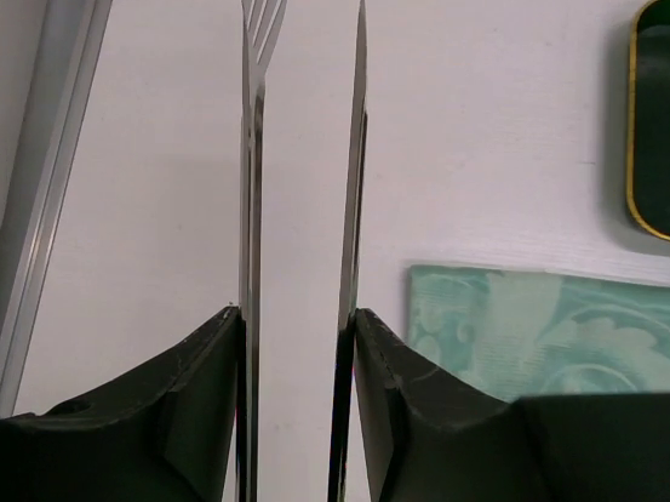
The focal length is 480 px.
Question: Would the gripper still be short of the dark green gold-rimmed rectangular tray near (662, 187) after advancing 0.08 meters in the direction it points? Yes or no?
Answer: Yes

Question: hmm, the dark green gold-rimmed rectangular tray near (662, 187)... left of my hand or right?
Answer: Right

